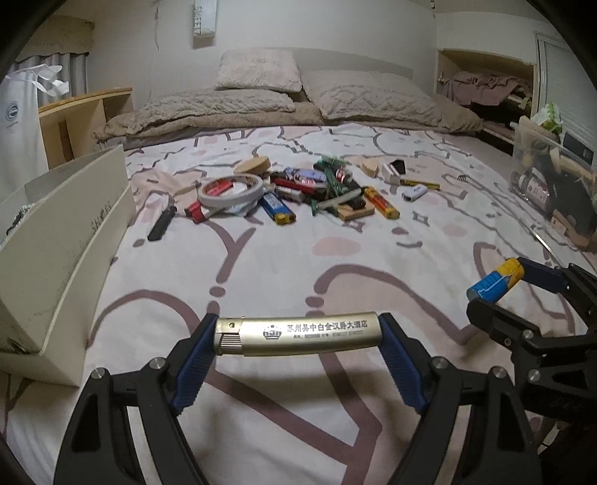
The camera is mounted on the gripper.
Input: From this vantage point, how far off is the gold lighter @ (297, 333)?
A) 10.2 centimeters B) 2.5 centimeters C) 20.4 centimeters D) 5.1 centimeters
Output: A
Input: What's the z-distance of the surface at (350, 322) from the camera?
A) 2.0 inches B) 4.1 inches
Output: B
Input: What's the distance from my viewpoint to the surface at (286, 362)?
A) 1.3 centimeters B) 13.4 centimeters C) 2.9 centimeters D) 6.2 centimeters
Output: B
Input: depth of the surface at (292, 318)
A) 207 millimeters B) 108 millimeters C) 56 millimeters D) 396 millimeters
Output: B
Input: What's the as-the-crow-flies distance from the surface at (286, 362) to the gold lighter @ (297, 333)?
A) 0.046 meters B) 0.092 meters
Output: A
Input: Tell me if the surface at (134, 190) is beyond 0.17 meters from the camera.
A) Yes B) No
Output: A
